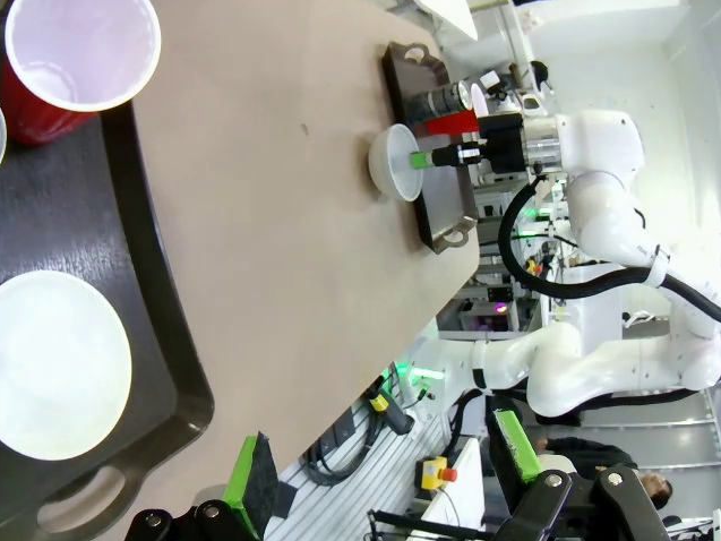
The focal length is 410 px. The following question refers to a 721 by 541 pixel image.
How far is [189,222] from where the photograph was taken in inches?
13.38

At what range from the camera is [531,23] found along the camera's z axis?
321.2cm

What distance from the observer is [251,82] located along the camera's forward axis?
0.404 m

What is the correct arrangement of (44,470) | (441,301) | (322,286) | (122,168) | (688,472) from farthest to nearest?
1. (688,472)
2. (441,301)
3. (322,286)
4. (122,168)
5. (44,470)

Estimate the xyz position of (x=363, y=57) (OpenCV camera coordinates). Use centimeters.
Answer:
(0.6, -34.2, 59.9)

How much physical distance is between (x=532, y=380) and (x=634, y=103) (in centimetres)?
451.7

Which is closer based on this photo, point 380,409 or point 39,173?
point 39,173

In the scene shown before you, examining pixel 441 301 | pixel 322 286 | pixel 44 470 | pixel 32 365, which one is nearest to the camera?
pixel 32 365

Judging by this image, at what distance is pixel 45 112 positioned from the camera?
17.2 cm

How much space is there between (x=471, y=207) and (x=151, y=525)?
926 millimetres

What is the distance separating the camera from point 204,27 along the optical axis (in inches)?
13.64

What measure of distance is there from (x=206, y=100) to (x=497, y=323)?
9.853 feet

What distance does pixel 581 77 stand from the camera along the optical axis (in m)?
3.851

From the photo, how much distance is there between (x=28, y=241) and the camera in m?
0.216

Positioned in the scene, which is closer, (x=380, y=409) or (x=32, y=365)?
(x=32, y=365)

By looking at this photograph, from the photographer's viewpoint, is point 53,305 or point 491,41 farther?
point 491,41

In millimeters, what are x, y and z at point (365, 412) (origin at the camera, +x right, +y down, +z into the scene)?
(9, 289, 802)

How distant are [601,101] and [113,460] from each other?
5.085m

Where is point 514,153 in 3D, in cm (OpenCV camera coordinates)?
(21.3, -16.3, 52.7)

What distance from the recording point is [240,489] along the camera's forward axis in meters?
0.094

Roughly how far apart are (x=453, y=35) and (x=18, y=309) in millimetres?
4218

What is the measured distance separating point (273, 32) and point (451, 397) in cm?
85.0

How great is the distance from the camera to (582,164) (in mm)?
498
